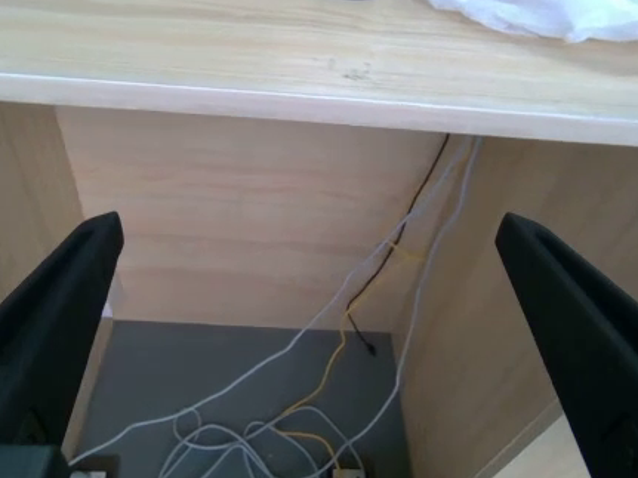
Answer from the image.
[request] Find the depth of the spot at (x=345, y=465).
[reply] ~1.083 meters
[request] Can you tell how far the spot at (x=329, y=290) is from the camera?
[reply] ~1.189 meters
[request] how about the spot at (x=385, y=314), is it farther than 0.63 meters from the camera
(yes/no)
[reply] yes
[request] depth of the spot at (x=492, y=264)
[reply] ~0.821 meters
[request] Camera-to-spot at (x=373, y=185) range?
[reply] ~0.970 meters
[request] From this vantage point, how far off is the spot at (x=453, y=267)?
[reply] ~0.951 meters
